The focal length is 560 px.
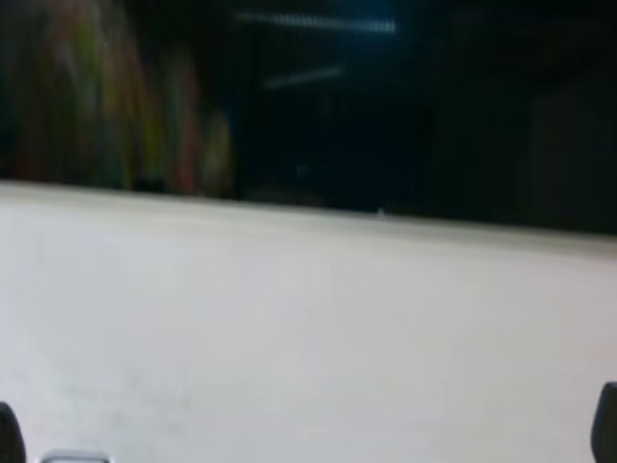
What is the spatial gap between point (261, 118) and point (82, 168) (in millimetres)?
225

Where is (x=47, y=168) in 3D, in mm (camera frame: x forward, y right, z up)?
(672, -316, 76)

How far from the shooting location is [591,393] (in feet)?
2.063

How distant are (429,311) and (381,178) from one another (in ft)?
0.533

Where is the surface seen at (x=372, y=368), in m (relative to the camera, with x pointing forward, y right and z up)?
(0.637, 0.072, -0.156)

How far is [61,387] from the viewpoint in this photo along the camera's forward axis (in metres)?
0.649

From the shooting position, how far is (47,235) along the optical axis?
2.146ft

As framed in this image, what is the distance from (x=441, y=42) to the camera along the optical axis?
2.165ft

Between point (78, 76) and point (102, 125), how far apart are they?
6.7 cm

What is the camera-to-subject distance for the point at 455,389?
0.634 m

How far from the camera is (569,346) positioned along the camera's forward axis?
631 mm

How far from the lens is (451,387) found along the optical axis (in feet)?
2.080

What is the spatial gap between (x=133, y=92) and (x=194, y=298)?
0.258 m

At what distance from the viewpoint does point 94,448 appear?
2.117 ft

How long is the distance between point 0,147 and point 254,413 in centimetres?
44.4

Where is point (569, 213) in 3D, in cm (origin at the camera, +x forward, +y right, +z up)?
(64.9, 30.0, 2.1)

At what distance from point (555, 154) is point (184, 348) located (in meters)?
0.484

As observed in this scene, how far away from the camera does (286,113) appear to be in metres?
0.664
